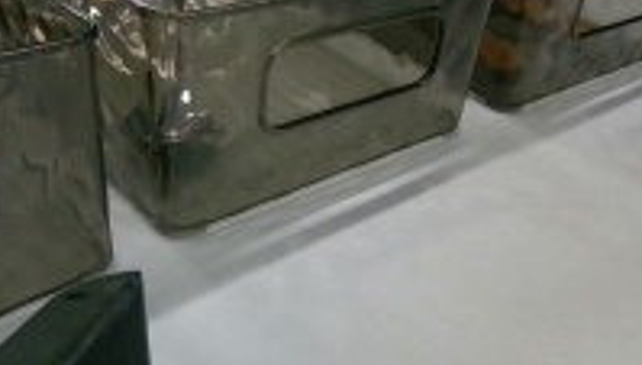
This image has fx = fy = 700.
What's the 3D distance the spot at (53, 211) to the spot at (114, 230)?
A: 93mm B: 44mm
Answer:
B
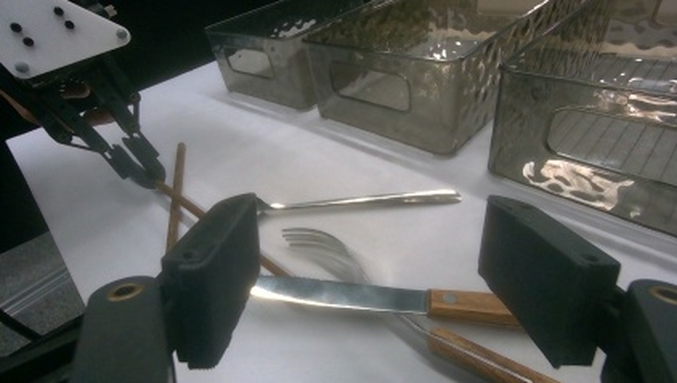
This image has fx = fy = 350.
What's the 3D distance the spot at (563, 338) to the spot at (209, 161)?
A: 78mm B: 305mm C: 154mm
Answer:
B
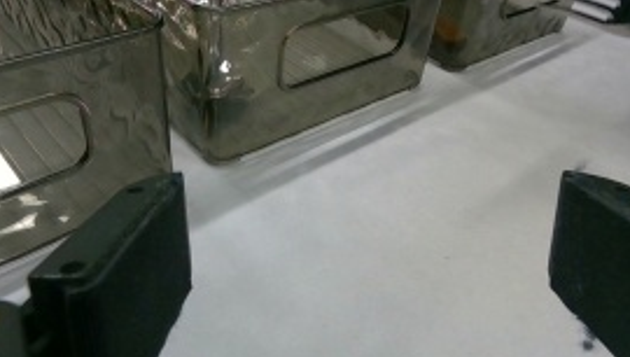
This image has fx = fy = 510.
What's the 3D distance the spot at (1, 215) to the spot at (383, 31)?
A: 209mm B: 1333mm C: 719mm D: 388mm
Answer:
A
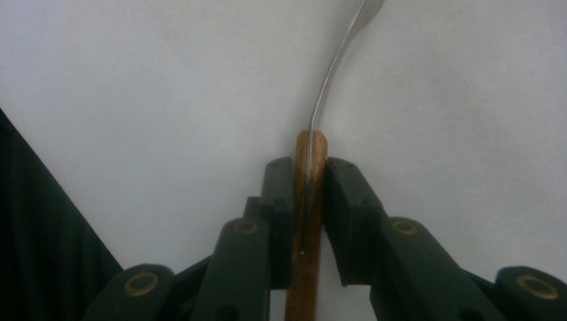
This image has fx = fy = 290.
What's the 3D distance the spot at (359, 141) to the spot at (536, 129)?
A: 71mm B: 132mm
Answer:
A
